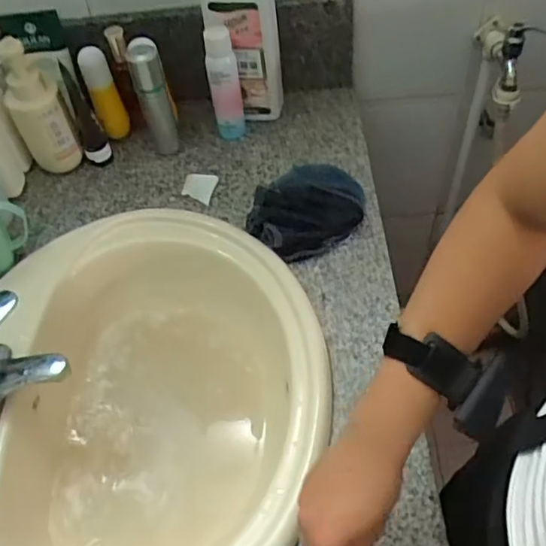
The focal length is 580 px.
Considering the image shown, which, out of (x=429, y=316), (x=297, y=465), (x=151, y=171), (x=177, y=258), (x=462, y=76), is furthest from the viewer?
(x=462, y=76)

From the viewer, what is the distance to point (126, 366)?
0.76 m

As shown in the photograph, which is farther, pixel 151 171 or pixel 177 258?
pixel 151 171

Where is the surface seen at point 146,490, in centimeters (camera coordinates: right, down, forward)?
(-14.6, 25.0, 66.7)

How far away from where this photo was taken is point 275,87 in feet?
2.83

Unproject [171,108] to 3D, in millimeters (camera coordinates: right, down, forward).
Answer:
(-148, -239, 844)

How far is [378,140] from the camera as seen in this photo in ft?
3.67

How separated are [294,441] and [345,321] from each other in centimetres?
16.1

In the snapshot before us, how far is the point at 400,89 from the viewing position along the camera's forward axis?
98.3 cm

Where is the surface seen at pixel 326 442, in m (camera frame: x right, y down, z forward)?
(0.056, 0.176, 0.603)

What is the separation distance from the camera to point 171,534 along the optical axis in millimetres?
634

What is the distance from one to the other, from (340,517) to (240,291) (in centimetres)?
38.9

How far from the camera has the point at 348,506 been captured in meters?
0.45

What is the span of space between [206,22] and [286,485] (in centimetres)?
59.7

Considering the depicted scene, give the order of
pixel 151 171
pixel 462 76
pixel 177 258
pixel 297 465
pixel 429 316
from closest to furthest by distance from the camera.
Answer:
1. pixel 429 316
2. pixel 297 465
3. pixel 177 258
4. pixel 151 171
5. pixel 462 76

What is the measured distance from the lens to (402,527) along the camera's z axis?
0.55 meters

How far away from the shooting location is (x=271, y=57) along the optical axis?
2.733 feet

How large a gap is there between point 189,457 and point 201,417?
0.05 m

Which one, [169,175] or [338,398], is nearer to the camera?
[338,398]

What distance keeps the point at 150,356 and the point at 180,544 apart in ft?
0.78

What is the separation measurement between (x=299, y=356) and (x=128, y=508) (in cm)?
25.8

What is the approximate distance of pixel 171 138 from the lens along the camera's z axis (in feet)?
2.85

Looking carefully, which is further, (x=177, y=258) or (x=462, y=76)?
(x=462, y=76)
